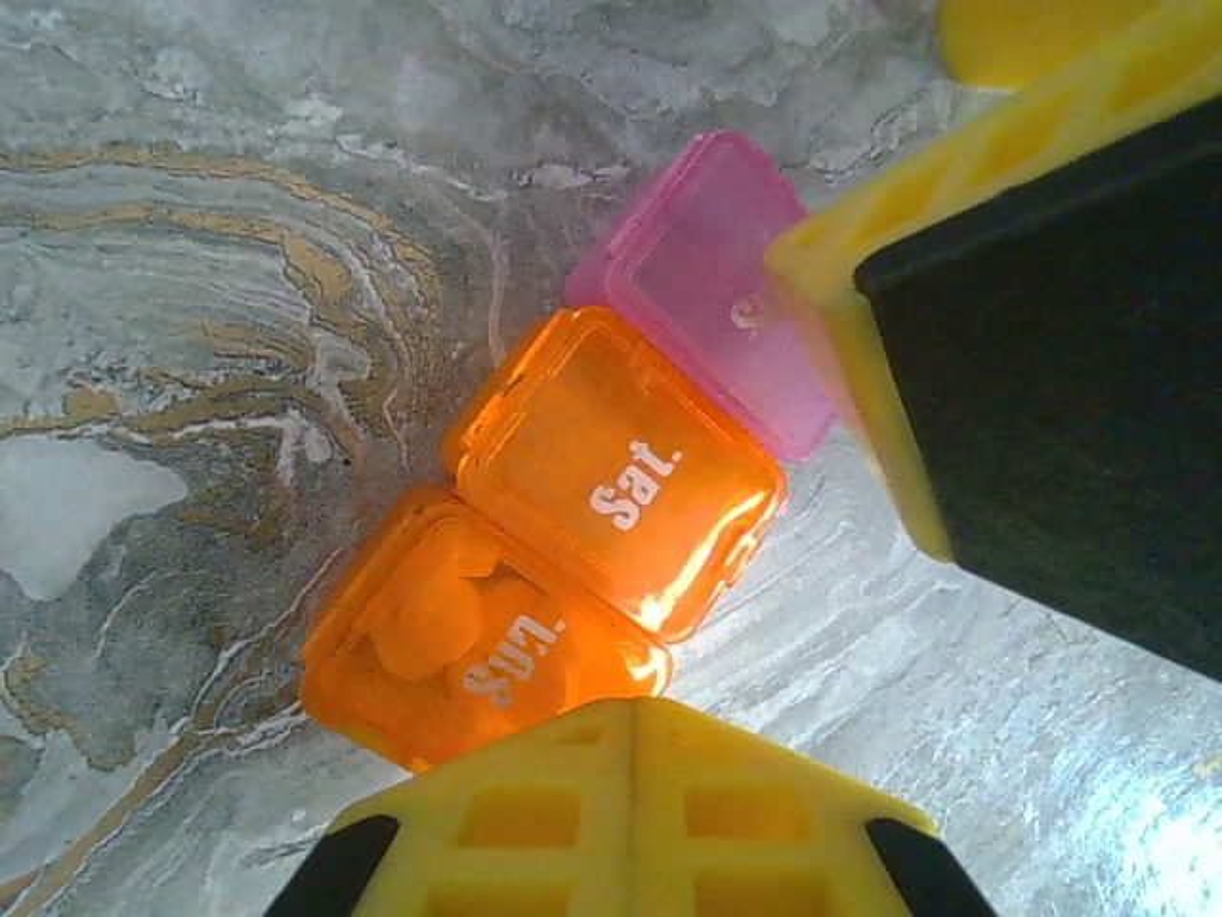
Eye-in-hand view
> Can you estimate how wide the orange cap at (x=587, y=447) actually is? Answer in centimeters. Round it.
3
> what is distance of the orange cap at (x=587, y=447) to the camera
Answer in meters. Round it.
0.09
